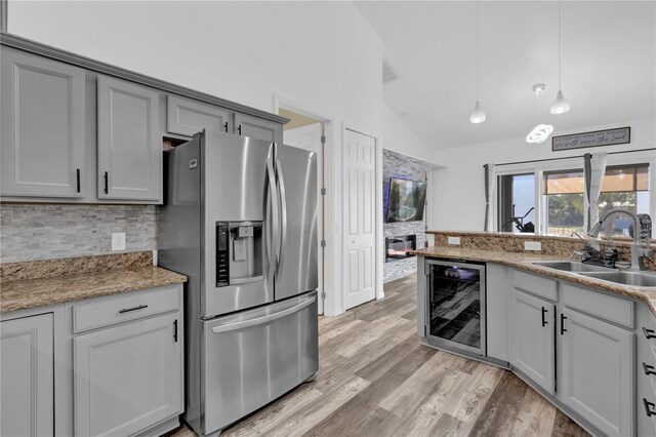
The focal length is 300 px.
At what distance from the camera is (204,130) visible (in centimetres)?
179

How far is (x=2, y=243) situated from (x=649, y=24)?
6.33 metres

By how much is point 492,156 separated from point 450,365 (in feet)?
18.5

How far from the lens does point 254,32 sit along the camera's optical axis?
2.99m

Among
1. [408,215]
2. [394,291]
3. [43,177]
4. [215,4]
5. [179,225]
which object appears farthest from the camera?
[408,215]

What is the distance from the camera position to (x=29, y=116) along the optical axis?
1568mm

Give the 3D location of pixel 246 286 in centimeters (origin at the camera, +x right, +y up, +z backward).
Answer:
(-52, -44, -195)

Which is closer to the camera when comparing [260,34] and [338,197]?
[260,34]

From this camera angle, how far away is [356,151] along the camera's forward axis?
422 cm

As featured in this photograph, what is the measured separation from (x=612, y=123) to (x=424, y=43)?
3879 mm

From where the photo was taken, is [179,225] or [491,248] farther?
[491,248]

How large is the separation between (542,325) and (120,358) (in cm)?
267

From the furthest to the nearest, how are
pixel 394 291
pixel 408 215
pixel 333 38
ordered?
pixel 408 215 > pixel 394 291 > pixel 333 38

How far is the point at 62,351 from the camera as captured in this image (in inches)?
57.4

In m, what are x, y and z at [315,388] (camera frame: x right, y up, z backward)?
(-0.10, -1.30, -2.34)

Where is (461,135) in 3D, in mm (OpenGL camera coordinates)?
(3022, 1864, -6867)

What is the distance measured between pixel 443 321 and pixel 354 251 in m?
1.50

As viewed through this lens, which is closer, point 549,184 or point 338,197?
point 338,197

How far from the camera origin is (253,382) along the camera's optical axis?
6.51 feet

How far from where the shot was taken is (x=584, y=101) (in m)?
4.98

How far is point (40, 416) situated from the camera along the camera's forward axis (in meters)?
1.40

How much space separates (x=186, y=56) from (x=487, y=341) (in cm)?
348

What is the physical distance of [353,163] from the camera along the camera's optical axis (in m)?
4.15
